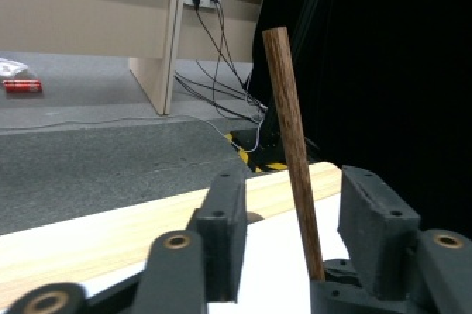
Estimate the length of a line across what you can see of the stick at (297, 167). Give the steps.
Real size ≈ 9.2 cm
Edge pixels: (274, 29), (316, 279)
Apparent size = √((316 − 274)² + (279 − 29)²) = 254 px
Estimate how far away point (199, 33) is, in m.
1.52
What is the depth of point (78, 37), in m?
1.26
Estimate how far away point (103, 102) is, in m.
1.67
